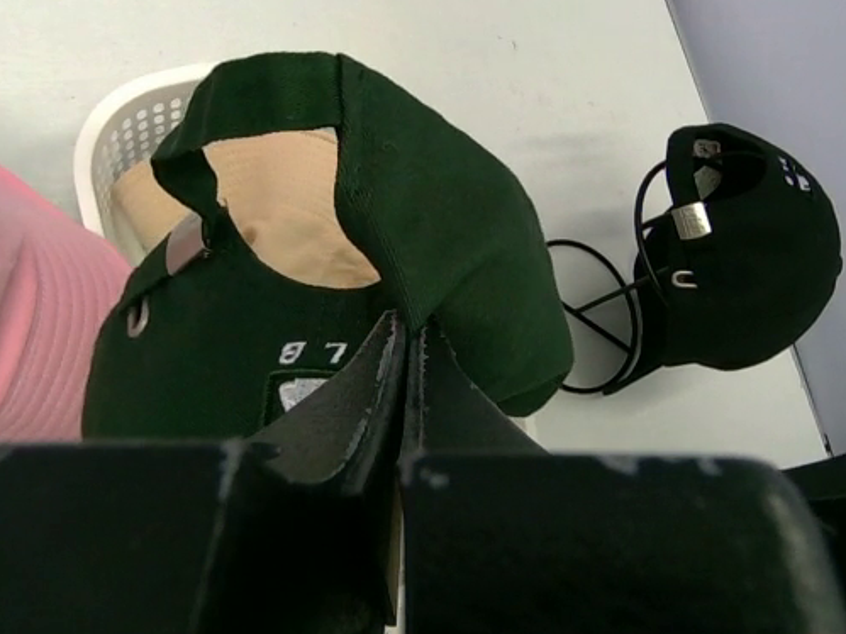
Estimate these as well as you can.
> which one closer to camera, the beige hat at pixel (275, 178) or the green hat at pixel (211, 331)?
The green hat.
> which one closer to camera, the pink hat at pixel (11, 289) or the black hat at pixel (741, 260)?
The pink hat.
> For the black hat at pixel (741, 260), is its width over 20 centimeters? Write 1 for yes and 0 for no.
0
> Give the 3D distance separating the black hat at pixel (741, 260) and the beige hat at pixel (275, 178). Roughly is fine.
About 30 centimeters.
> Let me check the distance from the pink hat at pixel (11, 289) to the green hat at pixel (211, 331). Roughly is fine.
About 15 centimeters.
